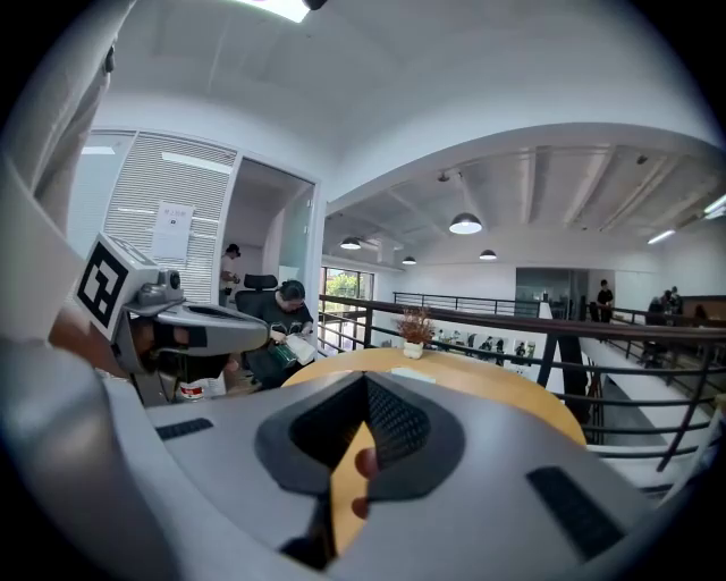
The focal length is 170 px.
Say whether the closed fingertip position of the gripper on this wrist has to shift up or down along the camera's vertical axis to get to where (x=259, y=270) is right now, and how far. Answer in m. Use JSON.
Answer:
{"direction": "up", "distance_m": 0.245}

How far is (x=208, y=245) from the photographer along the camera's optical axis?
103.1 centimetres

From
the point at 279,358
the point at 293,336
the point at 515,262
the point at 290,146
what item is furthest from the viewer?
the point at 515,262

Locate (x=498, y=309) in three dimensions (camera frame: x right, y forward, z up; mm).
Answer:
(3873, 4208, -586)

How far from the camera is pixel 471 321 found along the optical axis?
0.821m

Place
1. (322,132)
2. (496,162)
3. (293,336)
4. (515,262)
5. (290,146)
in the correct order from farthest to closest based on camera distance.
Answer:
(515,262) → (496,162) → (322,132) → (290,146) → (293,336)

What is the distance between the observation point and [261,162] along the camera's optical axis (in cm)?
123.3

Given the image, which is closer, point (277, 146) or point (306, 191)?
point (277, 146)

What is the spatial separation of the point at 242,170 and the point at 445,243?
551.6 cm

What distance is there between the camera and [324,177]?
67.43 inches

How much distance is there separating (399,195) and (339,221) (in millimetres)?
1769

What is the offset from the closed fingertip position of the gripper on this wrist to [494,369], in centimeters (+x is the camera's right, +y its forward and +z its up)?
(57.6, 50.2, -30.2)

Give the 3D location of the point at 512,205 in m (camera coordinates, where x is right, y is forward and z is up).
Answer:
(3.493, 3.071, 1.976)

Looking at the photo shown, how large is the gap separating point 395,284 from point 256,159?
6.001 meters

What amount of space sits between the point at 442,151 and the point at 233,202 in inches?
69.33

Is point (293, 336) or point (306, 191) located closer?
point (293, 336)

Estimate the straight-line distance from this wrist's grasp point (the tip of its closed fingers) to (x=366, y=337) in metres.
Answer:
1.363

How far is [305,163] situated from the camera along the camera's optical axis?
154.0cm

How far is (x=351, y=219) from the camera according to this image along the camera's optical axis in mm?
4584

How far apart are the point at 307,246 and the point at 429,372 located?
61.50 inches

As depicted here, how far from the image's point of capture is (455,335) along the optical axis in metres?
4.896

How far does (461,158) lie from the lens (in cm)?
91.1

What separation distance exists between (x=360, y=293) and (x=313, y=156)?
15.753 feet

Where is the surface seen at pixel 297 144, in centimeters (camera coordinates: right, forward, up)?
(-72.4, 144.2, 155.4)

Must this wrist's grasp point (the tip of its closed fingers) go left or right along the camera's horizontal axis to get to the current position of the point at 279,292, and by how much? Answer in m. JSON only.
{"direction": "left", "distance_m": 0.622}

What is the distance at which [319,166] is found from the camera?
164.9 cm
